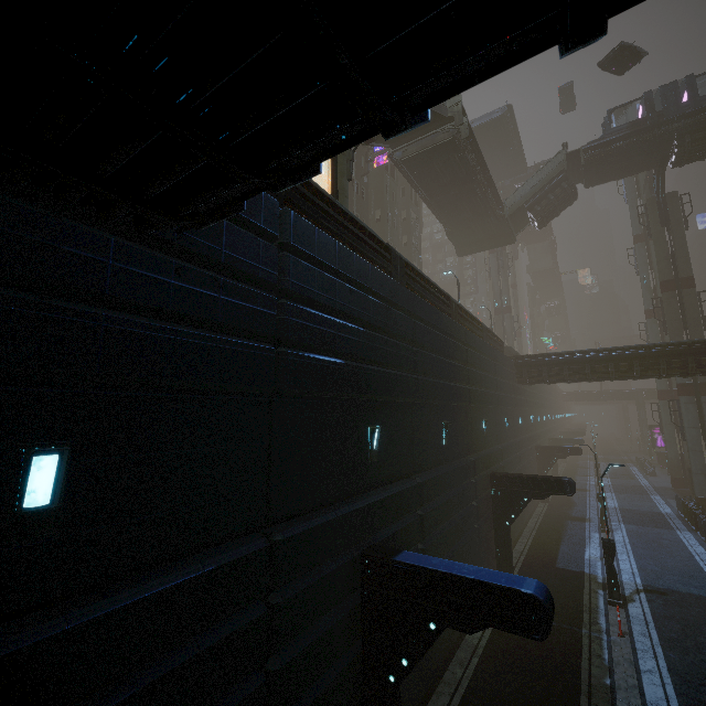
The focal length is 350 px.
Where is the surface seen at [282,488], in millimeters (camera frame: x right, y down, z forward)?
(-1250, 2412, 6301)

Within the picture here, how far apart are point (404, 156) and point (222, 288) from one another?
980 inches

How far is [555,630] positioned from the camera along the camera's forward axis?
1298 centimetres

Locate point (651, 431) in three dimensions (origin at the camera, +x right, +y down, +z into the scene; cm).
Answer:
(4327, 1144, 5119)

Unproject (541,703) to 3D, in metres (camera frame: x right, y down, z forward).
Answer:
(5.19, 9.66, 9.73)

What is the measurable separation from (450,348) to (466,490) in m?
5.79

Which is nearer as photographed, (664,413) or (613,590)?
(613,590)

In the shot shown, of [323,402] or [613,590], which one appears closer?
[323,402]

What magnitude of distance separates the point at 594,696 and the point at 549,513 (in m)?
20.4

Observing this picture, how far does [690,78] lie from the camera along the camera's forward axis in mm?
27031

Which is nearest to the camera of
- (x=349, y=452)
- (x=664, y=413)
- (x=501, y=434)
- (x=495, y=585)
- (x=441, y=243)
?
(x=495, y=585)

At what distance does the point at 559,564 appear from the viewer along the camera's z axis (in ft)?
61.2

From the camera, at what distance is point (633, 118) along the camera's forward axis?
42.8 m

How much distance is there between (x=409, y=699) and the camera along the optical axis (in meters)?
9.26

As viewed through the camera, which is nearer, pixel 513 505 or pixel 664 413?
pixel 513 505

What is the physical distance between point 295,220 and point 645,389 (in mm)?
80694

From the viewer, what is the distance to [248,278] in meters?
5.95

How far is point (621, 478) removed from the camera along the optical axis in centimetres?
4278

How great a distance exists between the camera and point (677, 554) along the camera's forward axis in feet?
65.0

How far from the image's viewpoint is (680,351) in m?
21.9

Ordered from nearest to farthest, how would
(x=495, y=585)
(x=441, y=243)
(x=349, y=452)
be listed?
(x=495, y=585), (x=349, y=452), (x=441, y=243)

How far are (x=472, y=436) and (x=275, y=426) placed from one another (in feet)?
41.8

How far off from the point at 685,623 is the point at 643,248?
4083 cm
